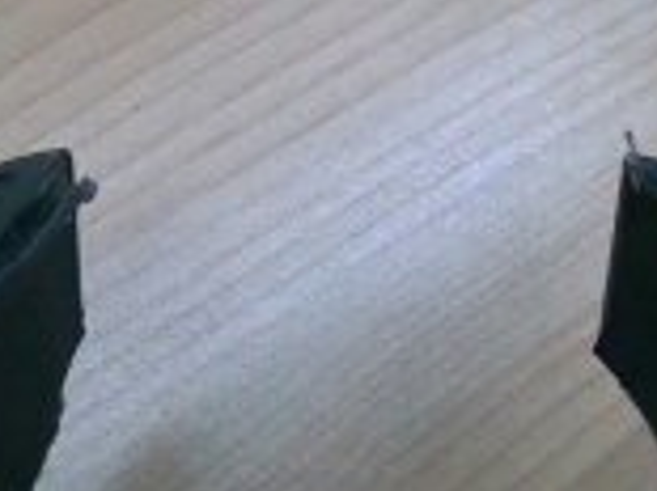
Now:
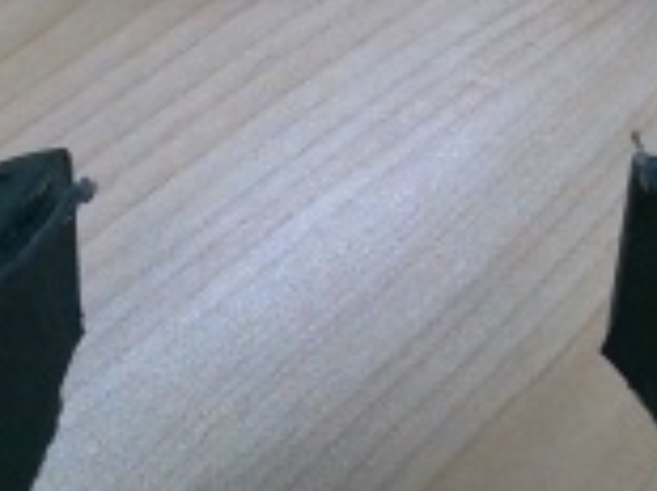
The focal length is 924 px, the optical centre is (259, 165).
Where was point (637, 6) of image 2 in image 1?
out of view
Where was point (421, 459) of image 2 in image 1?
[591, 436]
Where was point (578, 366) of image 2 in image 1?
out of view
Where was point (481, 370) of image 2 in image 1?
out of view
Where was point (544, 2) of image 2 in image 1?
out of view
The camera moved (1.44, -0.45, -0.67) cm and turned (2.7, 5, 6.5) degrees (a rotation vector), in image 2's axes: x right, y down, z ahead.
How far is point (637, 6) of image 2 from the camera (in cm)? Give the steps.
In image 1: out of view, so can't triangulate
Depth ≈ 18.3 cm
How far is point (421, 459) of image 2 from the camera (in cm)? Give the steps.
In image 1: (591, 436)
Lens distortion: small
With the camera's turn undone = (591, 436) rotated by (-2.7, -5, -6.5) degrees = (537, 441)
Shift in x = 537 - 421 = 116 px
Pixels from centre = 537 - 259 = 278 px
Depth = (focal length · move right - pixels from centre · move ahead) / shift = (924 · 1.44 - 278 · (-0.67)) / 116 = (1330.56 - (-186.26)) / 116 = 1516.82 / 116 = 13.1 cm
